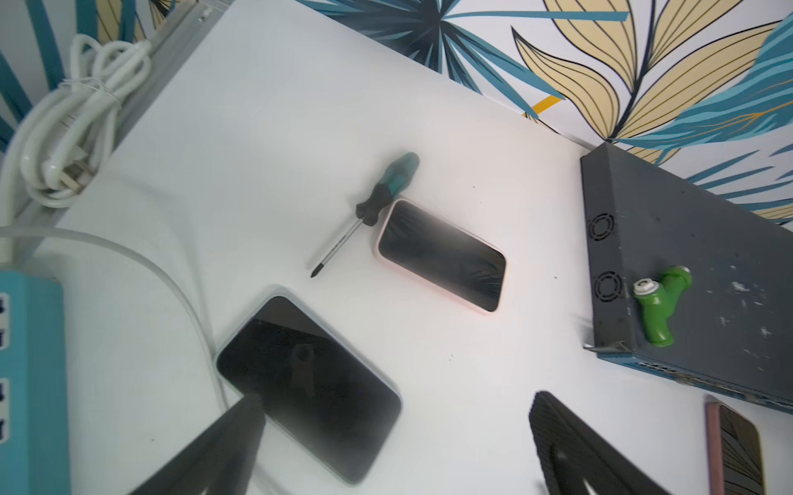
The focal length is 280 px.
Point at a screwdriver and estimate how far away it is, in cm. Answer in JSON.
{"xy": [397, 176], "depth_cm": 29.6}
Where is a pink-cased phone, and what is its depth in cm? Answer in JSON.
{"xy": [403, 270], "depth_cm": 28.8}
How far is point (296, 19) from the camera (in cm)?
36.4
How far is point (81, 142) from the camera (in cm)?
23.7
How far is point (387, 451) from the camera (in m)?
0.234
